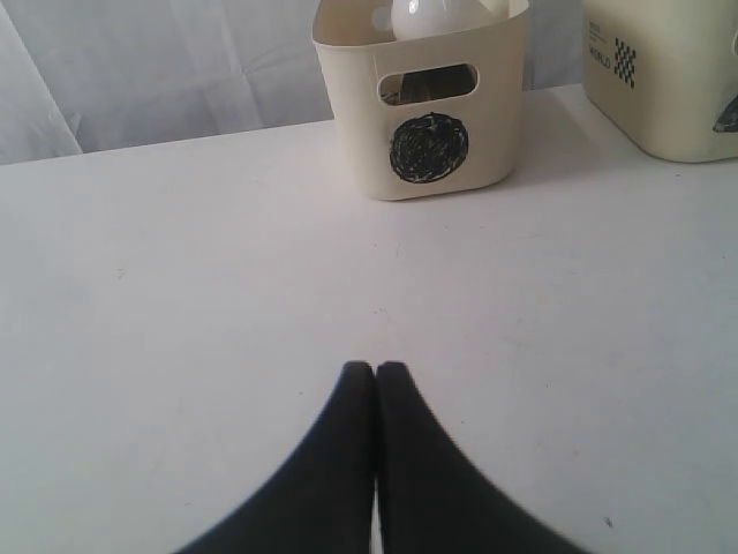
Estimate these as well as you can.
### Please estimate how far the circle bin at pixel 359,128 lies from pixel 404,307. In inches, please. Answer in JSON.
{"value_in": 6.3}

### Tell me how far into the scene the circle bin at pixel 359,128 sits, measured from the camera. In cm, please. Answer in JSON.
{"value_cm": 46.6}

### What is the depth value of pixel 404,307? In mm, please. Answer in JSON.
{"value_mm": 395}

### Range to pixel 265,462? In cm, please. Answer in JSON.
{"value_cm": 30.5}

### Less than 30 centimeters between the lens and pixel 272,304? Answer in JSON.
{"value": false}

